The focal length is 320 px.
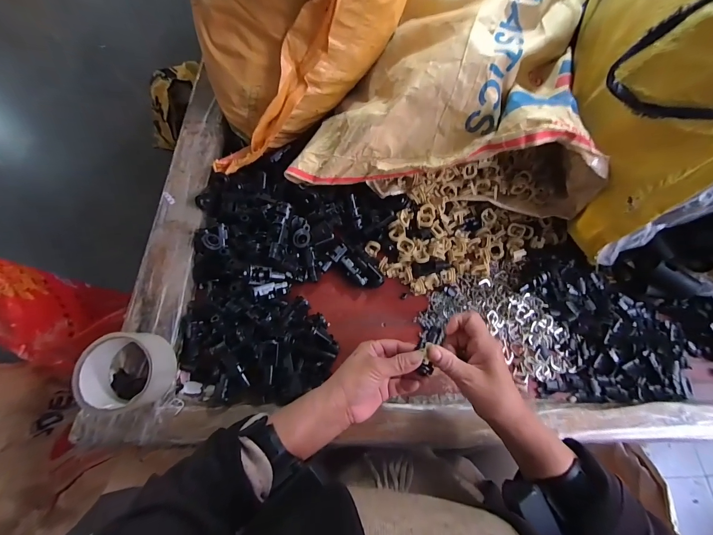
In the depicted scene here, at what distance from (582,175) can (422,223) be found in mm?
222

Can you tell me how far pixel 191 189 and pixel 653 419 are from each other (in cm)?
72.1

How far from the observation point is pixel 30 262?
121.7 centimetres

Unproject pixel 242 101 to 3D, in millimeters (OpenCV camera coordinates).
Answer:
(-176, -256, 495)

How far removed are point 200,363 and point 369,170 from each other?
13.60 inches

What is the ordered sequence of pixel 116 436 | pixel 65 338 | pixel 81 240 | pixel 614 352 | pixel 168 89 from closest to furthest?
pixel 116 436 → pixel 614 352 → pixel 65 338 → pixel 168 89 → pixel 81 240

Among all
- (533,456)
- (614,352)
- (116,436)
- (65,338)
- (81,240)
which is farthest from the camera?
(81,240)

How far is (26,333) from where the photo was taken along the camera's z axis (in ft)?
1.752

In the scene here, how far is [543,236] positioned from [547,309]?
0.127 meters

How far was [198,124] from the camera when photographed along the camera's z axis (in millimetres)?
557

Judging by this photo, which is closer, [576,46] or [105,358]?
[105,358]

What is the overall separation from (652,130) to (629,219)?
10.2 centimetres

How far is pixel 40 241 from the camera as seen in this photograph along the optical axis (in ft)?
4.195

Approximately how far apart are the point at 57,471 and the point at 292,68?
2.818 ft

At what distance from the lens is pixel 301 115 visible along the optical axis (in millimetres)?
518

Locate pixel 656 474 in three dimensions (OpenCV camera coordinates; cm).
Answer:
(59.7, 41.1, 63.7)

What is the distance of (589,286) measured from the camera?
484mm

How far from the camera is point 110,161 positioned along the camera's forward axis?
1.723 meters

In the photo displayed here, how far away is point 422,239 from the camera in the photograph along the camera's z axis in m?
0.486

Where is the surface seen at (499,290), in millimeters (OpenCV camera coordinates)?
(215, 34, 479)

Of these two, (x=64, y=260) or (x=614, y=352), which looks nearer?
(x=614, y=352)

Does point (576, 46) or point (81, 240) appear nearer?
point (576, 46)

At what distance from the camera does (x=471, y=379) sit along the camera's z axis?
1.028 feet
